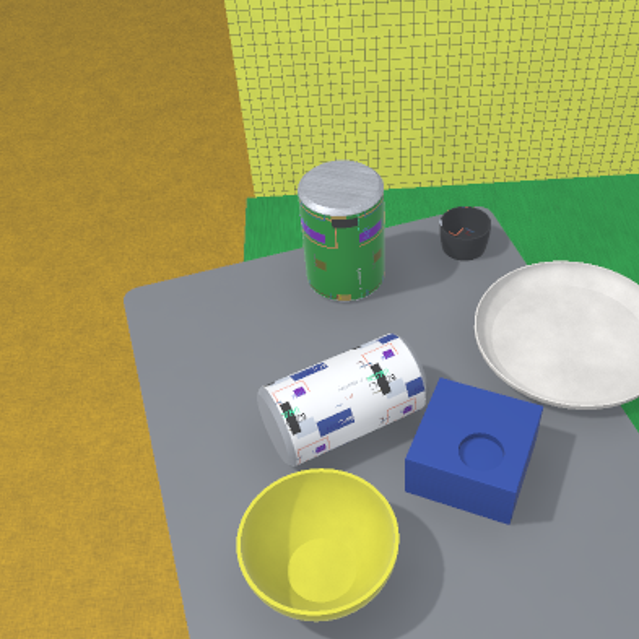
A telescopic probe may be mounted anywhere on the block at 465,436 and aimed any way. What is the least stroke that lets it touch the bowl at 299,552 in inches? 1.4 inches
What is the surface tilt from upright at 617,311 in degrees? 89°
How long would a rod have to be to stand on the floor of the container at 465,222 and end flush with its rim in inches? 1.0 inches
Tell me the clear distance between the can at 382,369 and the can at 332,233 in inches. 3.3 inches
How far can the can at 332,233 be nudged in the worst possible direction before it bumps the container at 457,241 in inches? 2.4 inches
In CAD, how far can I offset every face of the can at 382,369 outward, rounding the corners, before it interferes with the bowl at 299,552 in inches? 0.9 inches
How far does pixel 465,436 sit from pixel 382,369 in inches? 3.2 inches
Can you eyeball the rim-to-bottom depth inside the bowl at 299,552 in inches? 1.8 inches
